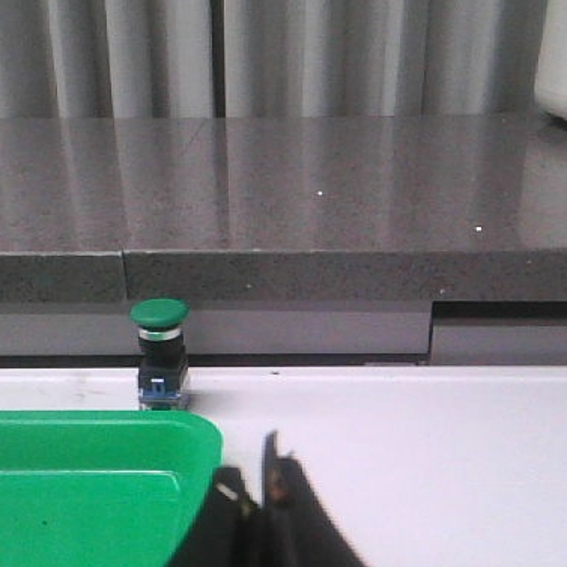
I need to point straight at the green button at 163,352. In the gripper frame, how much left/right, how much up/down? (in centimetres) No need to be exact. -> left 6 cm, down 12 cm
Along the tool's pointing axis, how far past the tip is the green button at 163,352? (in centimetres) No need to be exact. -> ~34 cm
